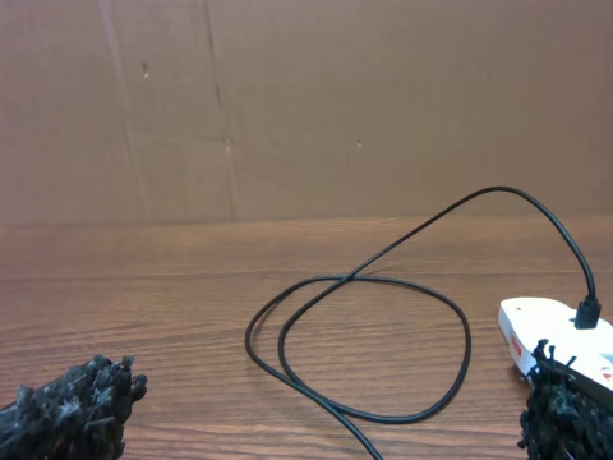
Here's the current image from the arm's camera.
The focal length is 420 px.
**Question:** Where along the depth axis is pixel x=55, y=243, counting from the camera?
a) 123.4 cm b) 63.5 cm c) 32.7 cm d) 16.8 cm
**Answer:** b) 63.5 cm

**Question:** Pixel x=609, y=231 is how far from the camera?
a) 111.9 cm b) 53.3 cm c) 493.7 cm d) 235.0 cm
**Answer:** b) 53.3 cm

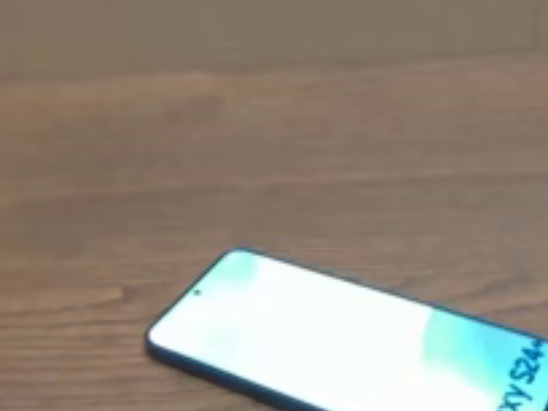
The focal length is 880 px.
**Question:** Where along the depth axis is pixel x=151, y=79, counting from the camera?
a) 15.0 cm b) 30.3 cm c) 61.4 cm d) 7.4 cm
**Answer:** c) 61.4 cm

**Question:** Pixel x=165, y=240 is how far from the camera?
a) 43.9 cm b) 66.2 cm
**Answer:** a) 43.9 cm

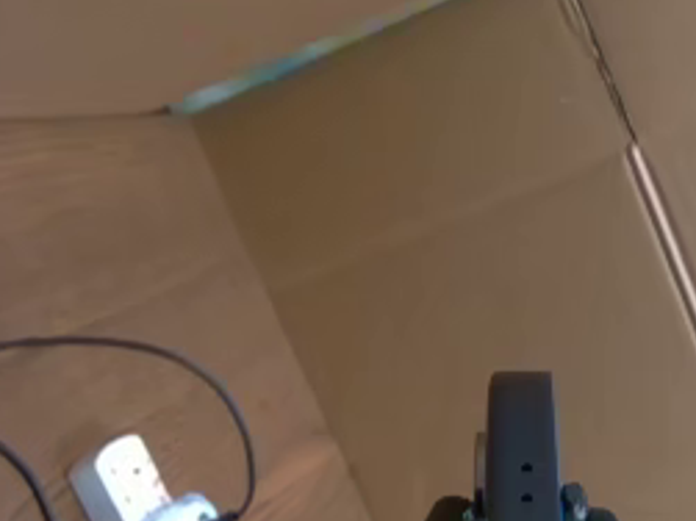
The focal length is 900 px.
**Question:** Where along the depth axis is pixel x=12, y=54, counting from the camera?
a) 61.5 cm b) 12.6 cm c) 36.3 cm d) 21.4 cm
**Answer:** a) 61.5 cm

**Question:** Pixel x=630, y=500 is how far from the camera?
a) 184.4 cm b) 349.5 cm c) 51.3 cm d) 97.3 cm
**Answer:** d) 97.3 cm

